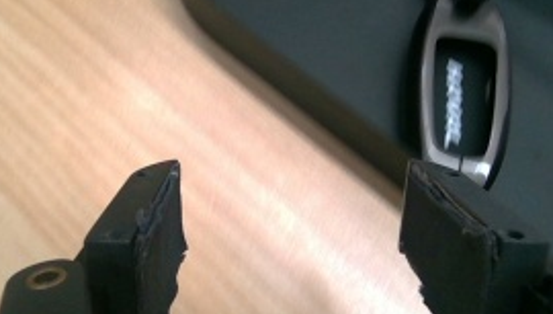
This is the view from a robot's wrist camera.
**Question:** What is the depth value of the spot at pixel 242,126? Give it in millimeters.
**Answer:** 190 mm

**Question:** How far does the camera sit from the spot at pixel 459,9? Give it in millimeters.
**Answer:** 193 mm

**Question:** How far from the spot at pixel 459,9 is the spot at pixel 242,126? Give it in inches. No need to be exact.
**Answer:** 4 in

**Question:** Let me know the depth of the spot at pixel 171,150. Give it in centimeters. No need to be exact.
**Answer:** 18 cm

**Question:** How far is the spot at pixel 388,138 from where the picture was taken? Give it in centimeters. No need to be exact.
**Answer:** 16 cm

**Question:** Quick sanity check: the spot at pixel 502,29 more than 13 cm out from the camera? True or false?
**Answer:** true

